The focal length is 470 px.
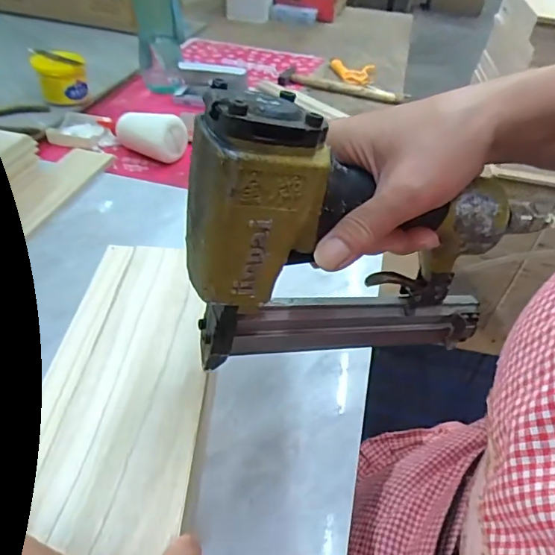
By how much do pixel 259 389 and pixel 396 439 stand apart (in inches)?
5.70

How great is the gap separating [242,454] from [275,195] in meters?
0.202

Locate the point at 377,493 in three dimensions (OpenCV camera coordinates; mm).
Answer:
(75, 162, 350)

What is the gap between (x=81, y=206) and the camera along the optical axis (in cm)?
54.8

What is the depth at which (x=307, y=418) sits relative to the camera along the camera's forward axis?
0.362 metres

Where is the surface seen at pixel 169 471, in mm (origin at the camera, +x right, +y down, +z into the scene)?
(-60, 107, 259)

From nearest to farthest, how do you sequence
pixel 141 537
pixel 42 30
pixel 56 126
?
1. pixel 141 537
2. pixel 56 126
3. pixel 42 30

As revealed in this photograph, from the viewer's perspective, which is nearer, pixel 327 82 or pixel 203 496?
pixel 203 496

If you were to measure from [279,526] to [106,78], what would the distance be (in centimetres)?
89.4

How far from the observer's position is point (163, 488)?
0.252m

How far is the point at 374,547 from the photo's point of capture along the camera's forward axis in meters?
0.316

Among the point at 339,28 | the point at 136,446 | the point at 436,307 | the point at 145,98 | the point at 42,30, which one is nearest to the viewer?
the point at 136,446

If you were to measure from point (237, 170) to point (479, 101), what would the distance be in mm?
133

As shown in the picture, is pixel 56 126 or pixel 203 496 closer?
pixel 203 496

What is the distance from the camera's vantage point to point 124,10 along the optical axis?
1.057 m

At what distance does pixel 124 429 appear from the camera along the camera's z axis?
0.272m

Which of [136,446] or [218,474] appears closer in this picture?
[136,446]

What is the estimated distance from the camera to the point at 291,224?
22.8 cm

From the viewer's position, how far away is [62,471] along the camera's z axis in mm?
252

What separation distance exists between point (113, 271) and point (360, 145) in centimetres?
22.9

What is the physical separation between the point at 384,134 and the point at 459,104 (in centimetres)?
4.1

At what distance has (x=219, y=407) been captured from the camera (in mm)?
355

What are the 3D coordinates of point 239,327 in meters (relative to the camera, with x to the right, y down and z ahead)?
(-0.023, 0.031, 0.286)
